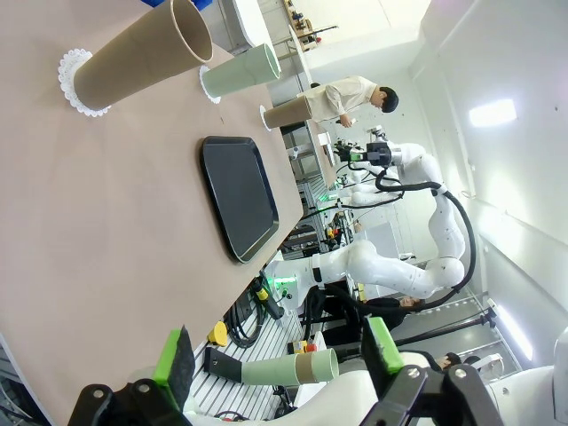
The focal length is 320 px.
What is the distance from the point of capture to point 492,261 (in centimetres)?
392.0

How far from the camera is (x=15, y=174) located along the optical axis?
0.22 m

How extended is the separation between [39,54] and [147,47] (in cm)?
13.9

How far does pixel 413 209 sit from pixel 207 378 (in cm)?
451.4

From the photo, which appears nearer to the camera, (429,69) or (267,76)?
(267,76)

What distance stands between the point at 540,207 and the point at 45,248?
3.88 metres

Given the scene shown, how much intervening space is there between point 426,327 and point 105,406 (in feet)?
15.26

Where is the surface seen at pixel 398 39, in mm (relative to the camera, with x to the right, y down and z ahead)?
(1872, -2816, 4260)

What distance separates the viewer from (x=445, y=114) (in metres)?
4.41

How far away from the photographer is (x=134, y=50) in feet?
0.88

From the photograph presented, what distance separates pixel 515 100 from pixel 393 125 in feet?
8.17

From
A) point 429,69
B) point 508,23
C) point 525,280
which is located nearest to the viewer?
point 508,23

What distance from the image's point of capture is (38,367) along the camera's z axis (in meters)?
0.19

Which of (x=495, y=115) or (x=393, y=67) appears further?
(x=393, y=67)

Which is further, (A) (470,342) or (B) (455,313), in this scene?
(B) (455,313)

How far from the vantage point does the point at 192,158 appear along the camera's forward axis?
0.56m

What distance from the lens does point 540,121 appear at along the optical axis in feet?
7.72

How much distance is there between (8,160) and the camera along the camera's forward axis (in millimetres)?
211

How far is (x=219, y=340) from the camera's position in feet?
2.27

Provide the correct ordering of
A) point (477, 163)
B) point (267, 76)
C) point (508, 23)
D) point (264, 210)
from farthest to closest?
point (477, 163) > point (508, 23) > point (264, 210) > point (267, 76)

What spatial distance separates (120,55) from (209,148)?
0.36 m

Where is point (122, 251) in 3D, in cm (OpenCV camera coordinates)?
(-17.8, 3.6, 33.9)

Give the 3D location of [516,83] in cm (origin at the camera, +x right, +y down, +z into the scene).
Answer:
(256.5, -146.5, 258.0)
